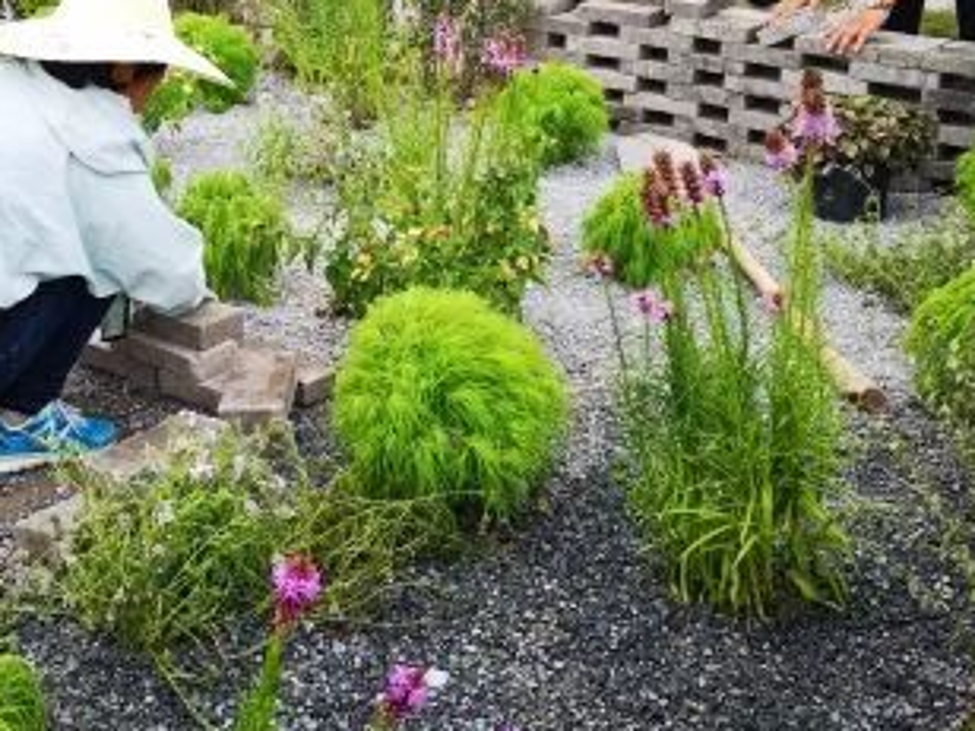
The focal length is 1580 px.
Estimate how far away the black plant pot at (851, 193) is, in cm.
505.9
